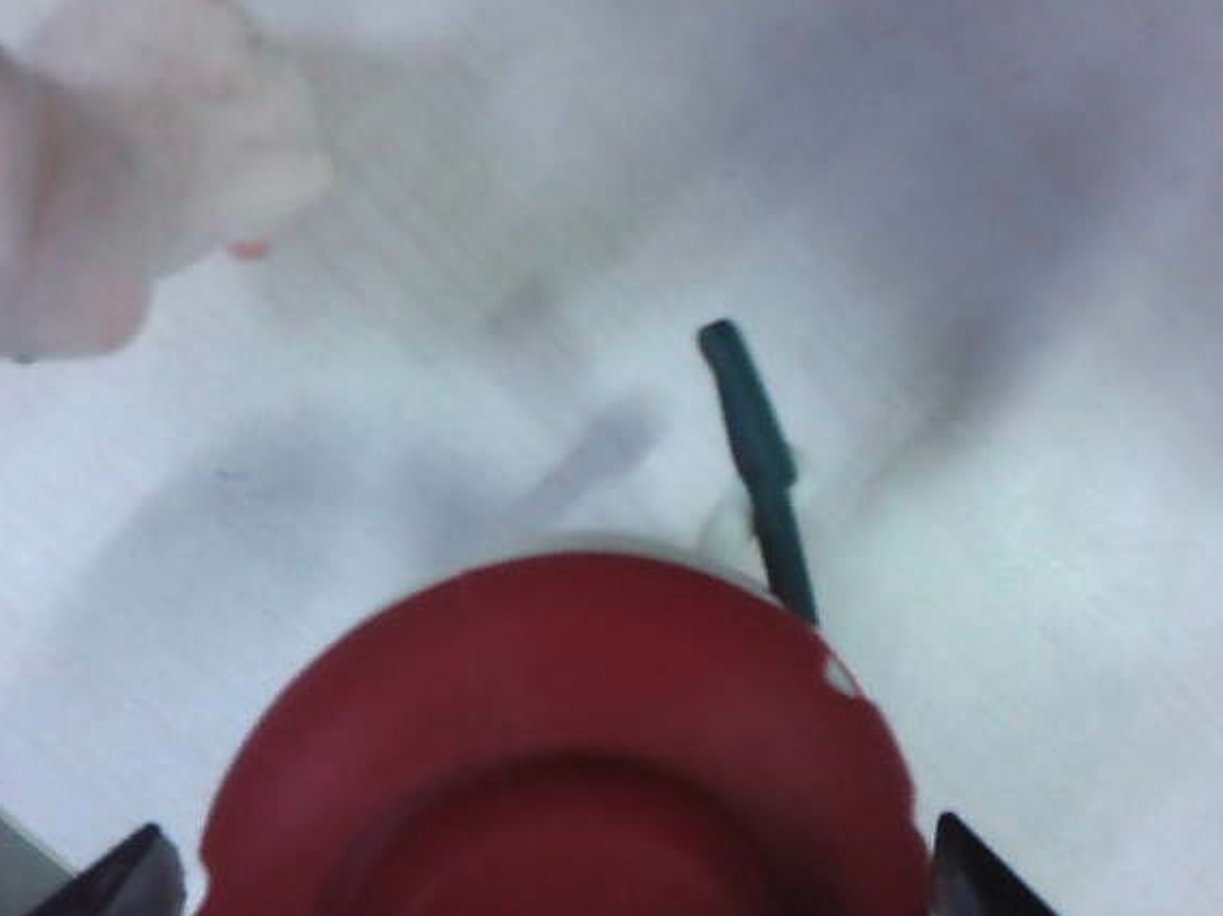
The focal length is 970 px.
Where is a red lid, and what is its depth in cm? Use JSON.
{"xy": [569, 760], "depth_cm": 7.8}
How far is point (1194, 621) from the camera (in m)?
0.16
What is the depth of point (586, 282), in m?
0.14
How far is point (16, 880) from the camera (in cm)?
14.0
